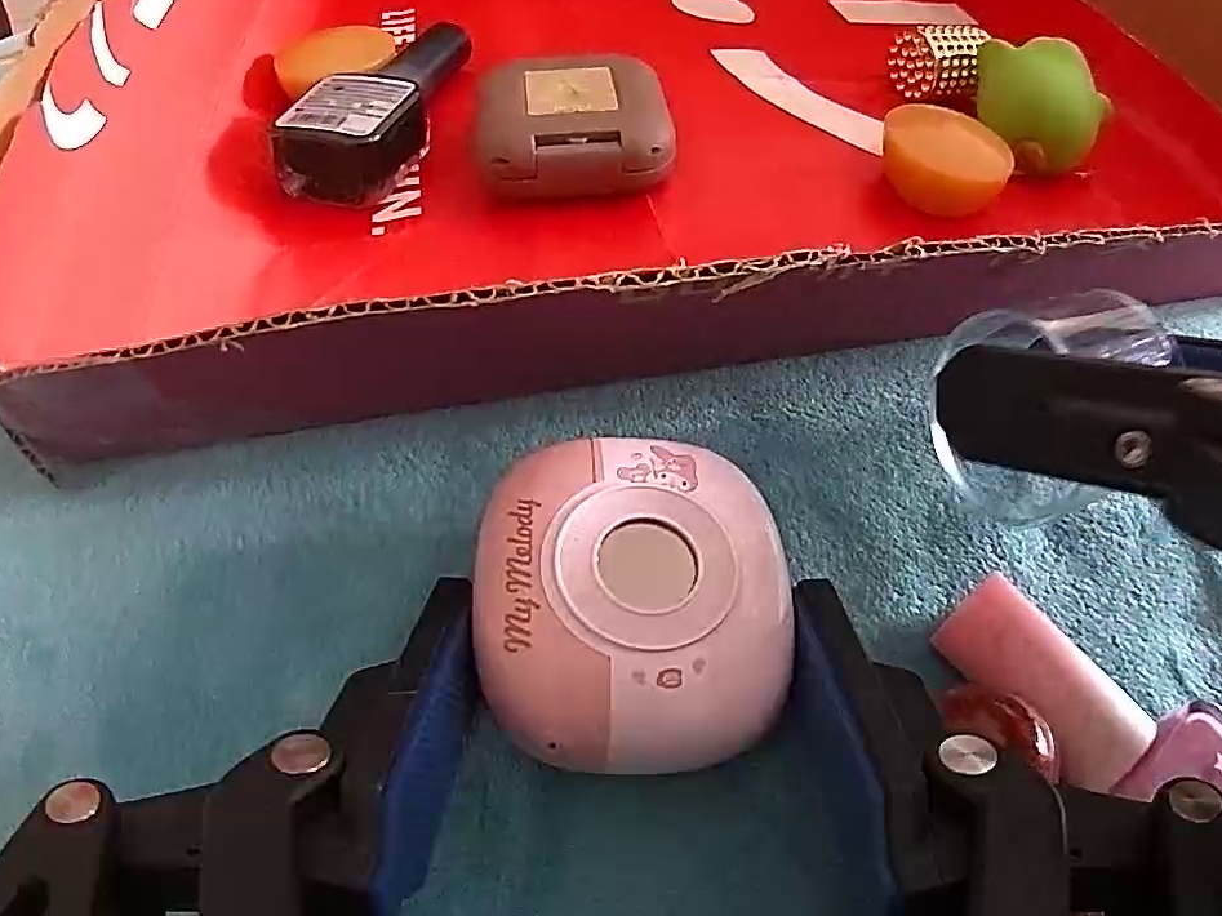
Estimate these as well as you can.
(1) To drag the green frog toy away from the centre of the photo, which way should it be pulled, left or right?
Solution: right
(2) Measuring how far the green frog toy is from the black bottle seen at x=367, y=118, with the tape's end hooked on the black bottle seen at x=367, y=118, which way does the tape run across the photo: left or right?
Solution: right
(3) Should a gripper that must stay clear of the black bottle seen at x=367, y=118 avoid moving left from the studded gold cylinder seen at x=933, y=61, as seen by the camera?
Solution: yes
